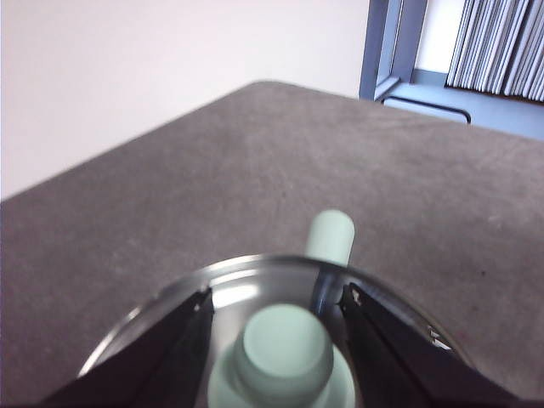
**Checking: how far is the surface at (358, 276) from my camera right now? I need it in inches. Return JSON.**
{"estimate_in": 8.0}

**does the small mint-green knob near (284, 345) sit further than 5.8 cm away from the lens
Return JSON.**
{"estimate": true}

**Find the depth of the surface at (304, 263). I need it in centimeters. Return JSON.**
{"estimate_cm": 21.3}

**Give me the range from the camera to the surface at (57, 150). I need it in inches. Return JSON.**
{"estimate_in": 21.3}

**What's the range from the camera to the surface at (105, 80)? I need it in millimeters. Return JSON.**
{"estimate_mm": 570}

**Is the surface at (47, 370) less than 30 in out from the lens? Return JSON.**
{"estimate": true}

